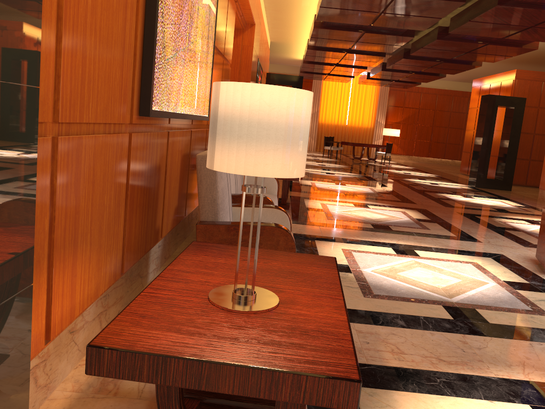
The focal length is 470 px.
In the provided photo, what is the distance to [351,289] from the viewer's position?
350 cm

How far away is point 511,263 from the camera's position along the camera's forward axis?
15.7 ft

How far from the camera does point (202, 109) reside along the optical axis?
4.11 m

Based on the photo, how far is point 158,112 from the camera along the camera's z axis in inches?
105

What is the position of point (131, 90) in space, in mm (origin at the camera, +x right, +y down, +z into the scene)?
(-719, -484, 2408)

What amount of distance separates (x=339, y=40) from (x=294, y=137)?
10433 millimetres

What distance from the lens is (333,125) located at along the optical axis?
78.7 feet

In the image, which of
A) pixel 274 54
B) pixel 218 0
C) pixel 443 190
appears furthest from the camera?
pixel 274 54

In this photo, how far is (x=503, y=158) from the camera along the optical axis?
1279cm

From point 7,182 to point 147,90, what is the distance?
4.34ft

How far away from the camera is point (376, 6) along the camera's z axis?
25.9 feet

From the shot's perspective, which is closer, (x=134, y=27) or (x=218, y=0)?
(x=134, y=27)

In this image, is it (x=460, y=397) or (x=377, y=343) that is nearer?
(x=460, y=397)

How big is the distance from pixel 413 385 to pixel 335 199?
5.86m

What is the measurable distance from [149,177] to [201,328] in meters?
1.61

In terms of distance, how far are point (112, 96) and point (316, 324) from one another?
4.39 ft

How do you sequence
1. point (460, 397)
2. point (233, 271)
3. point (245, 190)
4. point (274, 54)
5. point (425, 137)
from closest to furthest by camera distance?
point (245, 190) < point (233, 271) < point (460, 397) < point (274, 54) < point (425, 137)

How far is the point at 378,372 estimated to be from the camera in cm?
232

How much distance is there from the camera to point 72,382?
6.51 ft

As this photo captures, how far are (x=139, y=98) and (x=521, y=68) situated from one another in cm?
1894

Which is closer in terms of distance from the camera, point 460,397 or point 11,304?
point 11,304

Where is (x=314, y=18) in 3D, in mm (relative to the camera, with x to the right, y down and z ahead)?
(904, -3573, 10081)

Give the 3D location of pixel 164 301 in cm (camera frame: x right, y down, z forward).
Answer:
(-36, 39, 158)
